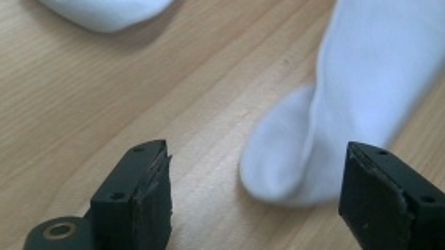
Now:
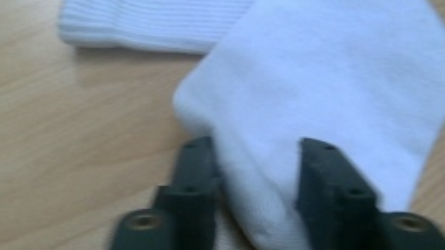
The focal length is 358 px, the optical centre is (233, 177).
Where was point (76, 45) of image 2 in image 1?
out of view
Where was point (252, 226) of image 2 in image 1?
[67, 5]
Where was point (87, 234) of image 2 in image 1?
out of view
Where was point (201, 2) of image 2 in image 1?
out of view
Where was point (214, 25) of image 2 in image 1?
out of view
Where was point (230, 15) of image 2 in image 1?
out of view
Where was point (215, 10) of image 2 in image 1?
out of view
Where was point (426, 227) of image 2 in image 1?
on the gripper
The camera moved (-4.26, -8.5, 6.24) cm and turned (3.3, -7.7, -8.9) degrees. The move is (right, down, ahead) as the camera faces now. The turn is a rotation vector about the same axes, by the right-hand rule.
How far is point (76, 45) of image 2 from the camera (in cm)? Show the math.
Match in image 1: out of view, so can't triangulate
Depth by eye ~ 13.0 cm
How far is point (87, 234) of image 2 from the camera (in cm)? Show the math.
Match in image 1: out of view, so can't triangulate
Depth by eye ~ 10.4 cm
